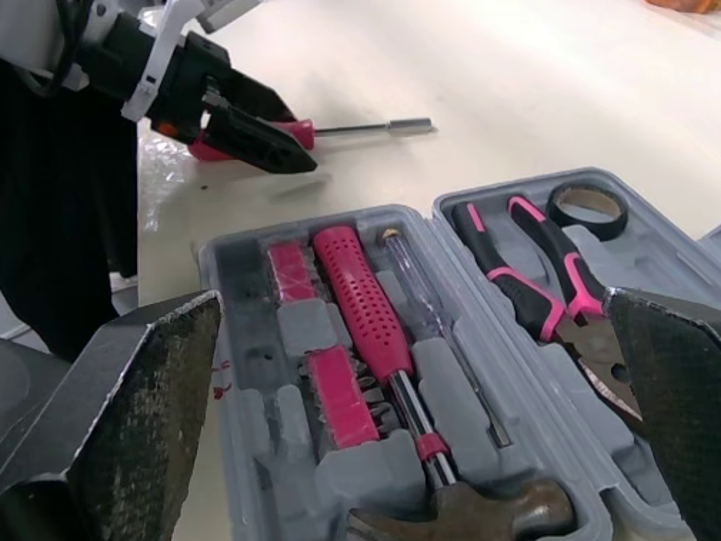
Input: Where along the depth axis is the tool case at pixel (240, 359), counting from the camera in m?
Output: 0.247
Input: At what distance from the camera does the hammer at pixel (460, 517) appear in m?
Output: 0.187
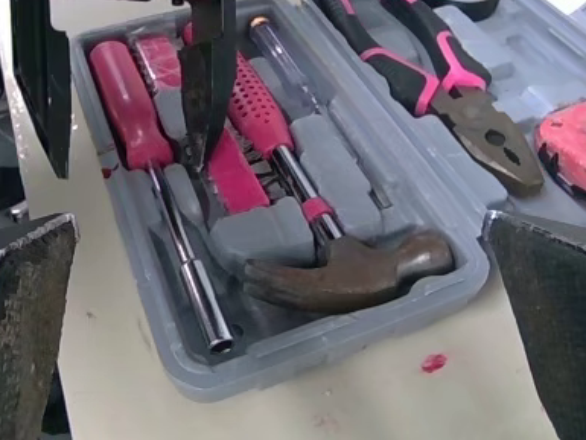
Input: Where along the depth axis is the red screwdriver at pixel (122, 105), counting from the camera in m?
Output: 0.263
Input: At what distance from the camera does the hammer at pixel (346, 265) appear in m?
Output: 0.220
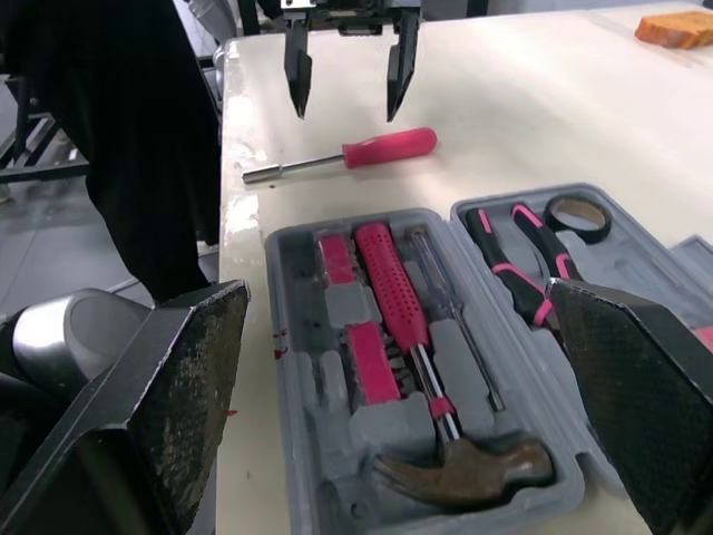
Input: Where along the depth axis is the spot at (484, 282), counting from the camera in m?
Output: 0.260
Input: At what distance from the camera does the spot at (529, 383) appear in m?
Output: 0.214
